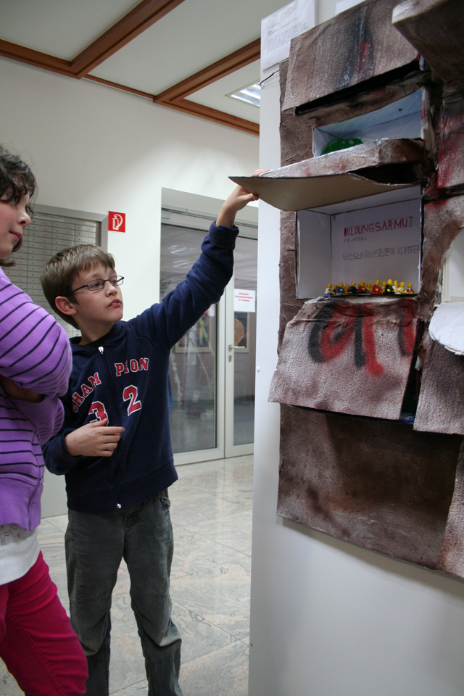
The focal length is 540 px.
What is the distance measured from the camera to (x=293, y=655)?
4.51 ft

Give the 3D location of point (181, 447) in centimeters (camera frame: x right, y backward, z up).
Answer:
(-44, -473, -88)

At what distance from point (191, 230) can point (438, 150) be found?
387 centimetres

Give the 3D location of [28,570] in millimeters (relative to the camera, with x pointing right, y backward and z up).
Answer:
(-375, -991, -411)

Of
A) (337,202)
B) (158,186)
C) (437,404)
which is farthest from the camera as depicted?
(158,186)

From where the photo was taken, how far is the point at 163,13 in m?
2.71

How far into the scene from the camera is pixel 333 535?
1242 mm

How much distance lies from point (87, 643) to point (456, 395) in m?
1.10

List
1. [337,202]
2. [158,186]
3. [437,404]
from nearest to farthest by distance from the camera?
[437,404] → [337,202] → [158,186]

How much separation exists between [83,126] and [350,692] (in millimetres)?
3378

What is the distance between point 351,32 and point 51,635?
135 cm

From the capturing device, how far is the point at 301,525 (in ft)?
4.46

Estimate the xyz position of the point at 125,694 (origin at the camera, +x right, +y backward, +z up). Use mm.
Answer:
(-345, -1735, -1120)

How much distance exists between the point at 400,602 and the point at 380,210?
2.81ft

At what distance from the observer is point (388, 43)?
1.05 m

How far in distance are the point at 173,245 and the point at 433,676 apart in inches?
158

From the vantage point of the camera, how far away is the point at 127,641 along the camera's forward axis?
2051 mm

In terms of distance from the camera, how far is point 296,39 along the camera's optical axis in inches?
49.4

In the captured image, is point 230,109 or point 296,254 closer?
point 296,254

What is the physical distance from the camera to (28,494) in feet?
3.11

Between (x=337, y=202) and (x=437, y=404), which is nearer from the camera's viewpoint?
(x=437, y=404)

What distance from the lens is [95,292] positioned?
4.53 ft
